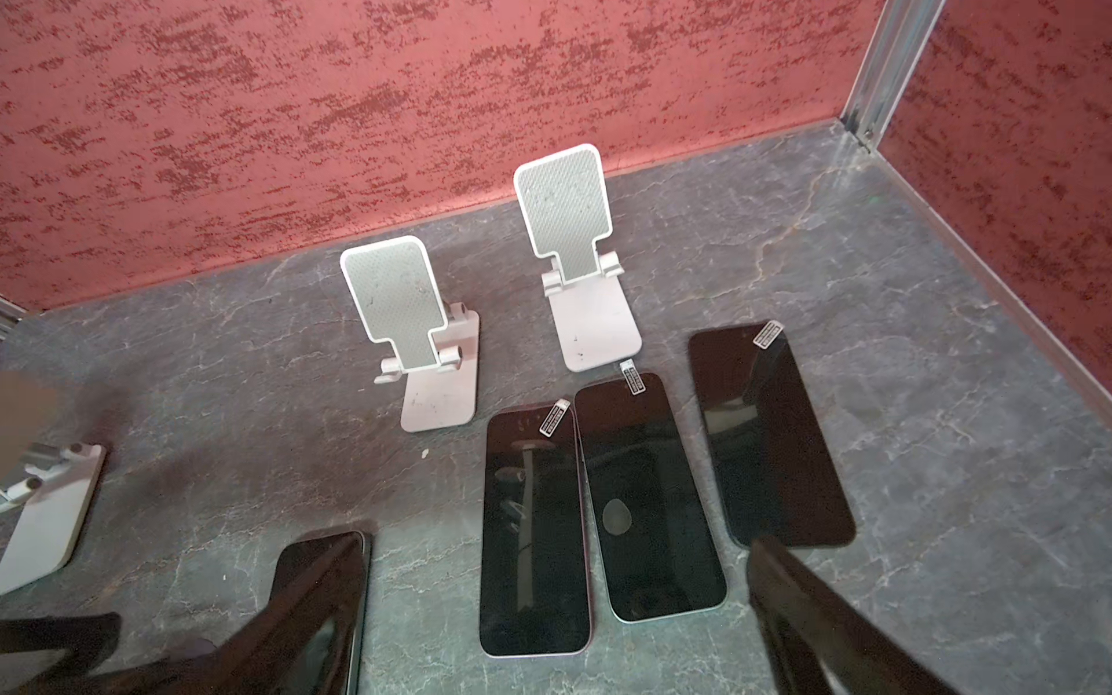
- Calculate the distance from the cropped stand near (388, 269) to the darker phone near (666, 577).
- It's about 26.6 cm.
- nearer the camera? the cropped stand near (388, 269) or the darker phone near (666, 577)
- I'd say the darker phone.
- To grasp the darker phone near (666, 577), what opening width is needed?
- About 6.9 cm across.
